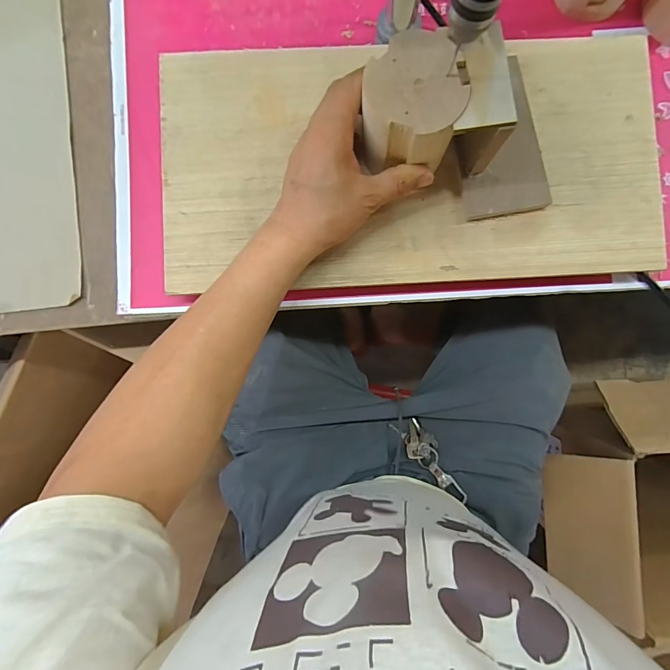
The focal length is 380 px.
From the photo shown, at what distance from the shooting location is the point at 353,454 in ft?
1.630

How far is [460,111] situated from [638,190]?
226mm

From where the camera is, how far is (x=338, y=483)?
1.601ft

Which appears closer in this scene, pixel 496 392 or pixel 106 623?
pixel 106 623

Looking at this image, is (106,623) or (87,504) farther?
(87,504)

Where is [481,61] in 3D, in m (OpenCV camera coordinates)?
(0.109, -0.203, 0.263)

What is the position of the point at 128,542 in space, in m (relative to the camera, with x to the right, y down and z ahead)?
(-0.126, 0.128, 0.250)

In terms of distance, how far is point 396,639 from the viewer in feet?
0.599

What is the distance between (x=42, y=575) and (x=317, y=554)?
5.79 inches

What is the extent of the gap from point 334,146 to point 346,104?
3.4 centimetres

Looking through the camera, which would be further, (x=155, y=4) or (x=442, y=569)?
(x=155, y=4)

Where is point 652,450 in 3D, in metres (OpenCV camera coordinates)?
(0.446, 0.160, 0.503)

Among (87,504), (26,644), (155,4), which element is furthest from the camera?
(155,4)

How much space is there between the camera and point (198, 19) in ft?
1.323

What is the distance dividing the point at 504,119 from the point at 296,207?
0.171m

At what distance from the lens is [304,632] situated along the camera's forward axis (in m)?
0.198

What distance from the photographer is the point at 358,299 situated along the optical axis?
401mm

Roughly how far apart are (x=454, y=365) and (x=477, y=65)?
1.192 ft

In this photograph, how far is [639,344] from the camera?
3.397 feet

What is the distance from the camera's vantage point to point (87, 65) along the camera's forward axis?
424mm

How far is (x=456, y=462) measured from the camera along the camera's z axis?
19.22 inches

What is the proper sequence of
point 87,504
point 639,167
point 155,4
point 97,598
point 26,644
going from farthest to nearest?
point 155,4 > point 639,167 > point 87,504 > point 97,598 > point 26,644

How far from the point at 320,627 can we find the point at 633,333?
1.209 m
